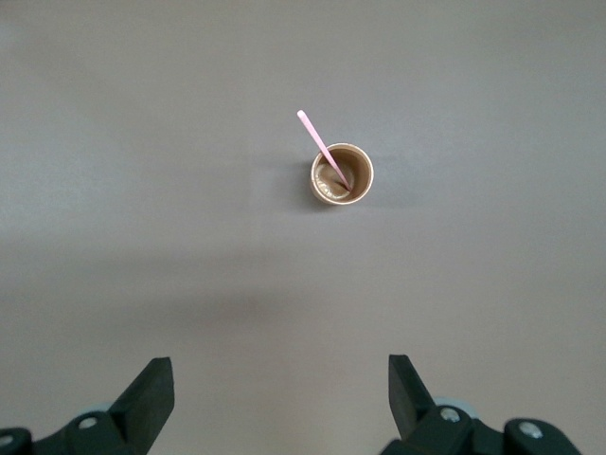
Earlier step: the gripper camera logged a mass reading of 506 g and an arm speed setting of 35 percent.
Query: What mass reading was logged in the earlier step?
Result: 506 g
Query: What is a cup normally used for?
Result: A cup is normally used for holding drinks.
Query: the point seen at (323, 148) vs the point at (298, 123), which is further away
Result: The point at (298, 123) is further away.
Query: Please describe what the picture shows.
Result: The picture shows a brown cup with a thin pink stick resting in it on a plain grey surface, with two dark gripper fingers at the bottom edge.
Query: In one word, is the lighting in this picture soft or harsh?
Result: Soft
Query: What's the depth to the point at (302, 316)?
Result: Roughly 613 millimetres from the viewpoint.
